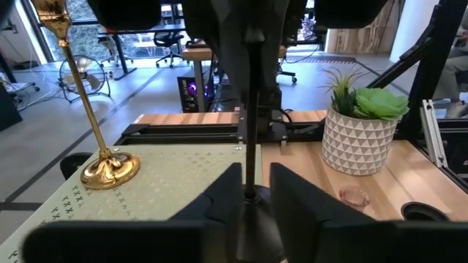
The side offset from the fingertips to the tall gold holder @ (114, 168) works out to 157 mm left.
Depth-wise, along the approach, the tall gold holder lies in front of the fingers by 156 mm.
